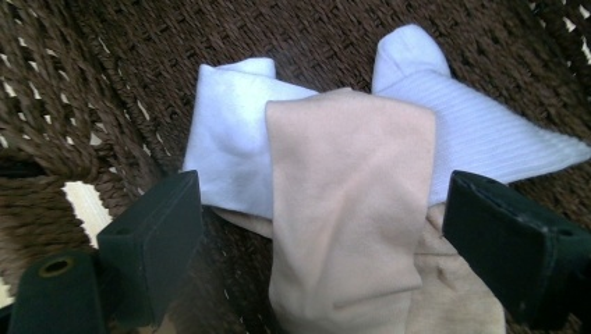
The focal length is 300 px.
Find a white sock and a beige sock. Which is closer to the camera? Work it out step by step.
White sock: at (226, 155), depth ≈ 16.6 cm
Beige sock: at (351, 138), depth ≈ 14.1 cm
Comparison: 14.1 < 16.6
Closer to the camera: beige sock
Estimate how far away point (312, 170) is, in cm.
14.0
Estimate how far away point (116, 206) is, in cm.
12.9
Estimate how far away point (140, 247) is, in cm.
6.3
